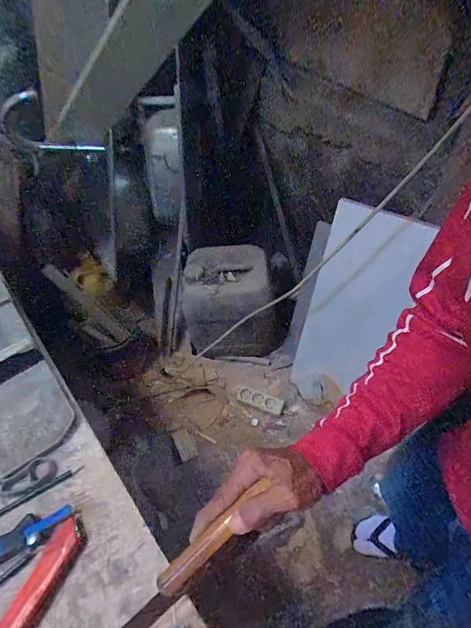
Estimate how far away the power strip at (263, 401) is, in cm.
130.2
